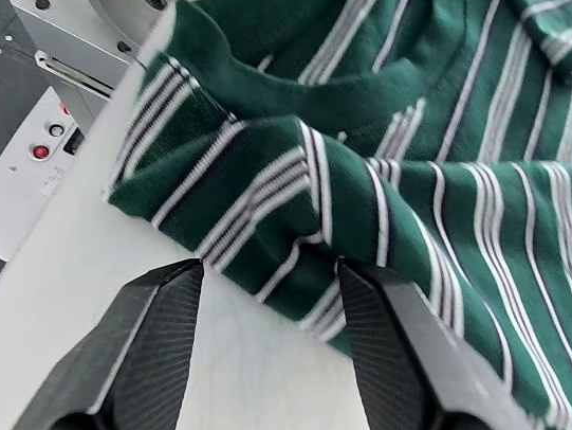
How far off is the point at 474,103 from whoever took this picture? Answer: Approx. 151 millimeters
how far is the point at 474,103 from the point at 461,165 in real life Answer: Approx. 35 millimeters
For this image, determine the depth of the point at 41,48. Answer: Approx. 294 millimeters
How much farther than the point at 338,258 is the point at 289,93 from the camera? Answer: Approx. 25 millimeters
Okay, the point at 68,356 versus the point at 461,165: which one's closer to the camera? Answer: The point at 68,356
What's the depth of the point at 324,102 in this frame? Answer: Approx. 129 millimeters
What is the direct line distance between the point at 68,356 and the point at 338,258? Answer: Approx. 74 millimeters
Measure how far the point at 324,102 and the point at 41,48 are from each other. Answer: Approx. 302 millimeters
